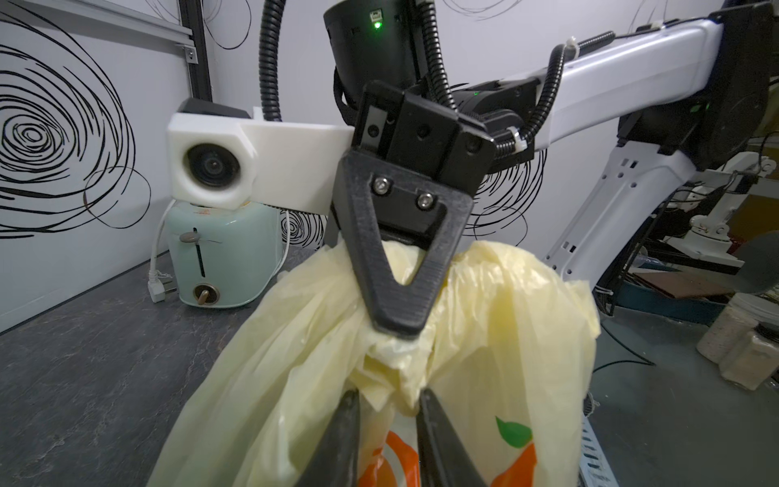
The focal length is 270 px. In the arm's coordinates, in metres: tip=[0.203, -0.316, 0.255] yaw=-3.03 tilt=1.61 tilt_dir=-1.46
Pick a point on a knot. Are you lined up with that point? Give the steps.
Knot: pixel (390, 367)
Going straight down, the gripper lands at: (387, 400)
Offset right in the picture ≈ -0.002 m
Offset up in the picture ≈ -0.006 m, ignoring height (the point only appears above the landing spot because of the viewpoint)
Picture right, in the arm's axes = (cos(yaw), sin(yaw)) = (cos(-3.03), sin(-3.03)) = (-0.994, -0.111)
Picture up, in the arm's axes = (-sin(yaw), cos(yaw)) = (0.111, -0.994)
Move = offset right × picture right + offset up × picture up = -0.002 × (-0.994, -0.111) + (-0.006) × (0.111, -0.994) = (0.001, 0.006) m
New position = tip + move = (0.203, -0.316) + (0.001, 0.006) = (0.204, -0.310) m
Length of the move = √(0.001² + 0.006²) = 0.006 m
Lined up (within 0.02 m)? 0.006 < 0.02, so yes
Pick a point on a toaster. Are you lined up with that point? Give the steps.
Toaster: pixel (219, 261)
Going straight down, the gripper lands at: (387, 400)
Offset right in the picture ≈ -0.246 m
Offset up in the picture ≈ 0.318 m
Picture right, in the arm's axes = (cos(yaw), sin(yaw)) = (cos(-3.03), sin(-3.03)) = (-0.994, -0.111)
Picture up, in the arm's axes = (-sin(yaw), cos(yaw)) = (0.111, -0.994)
Move = offset right × picture right + offset up × picture up = -0.246 × (-0.994, -0.111) + 0.318 × (0.111, -0.994) = (0.280, -0.289) m
New position = tip + move = (0.203, -0.316) + (0.280, -0.289) = (0.483, -0.605) m
Length of the move = √(0.280² + (-0.289)²) = 0.402 m
Lined up (within 0.02 m)? 0.402 ≥ 0.02, so no
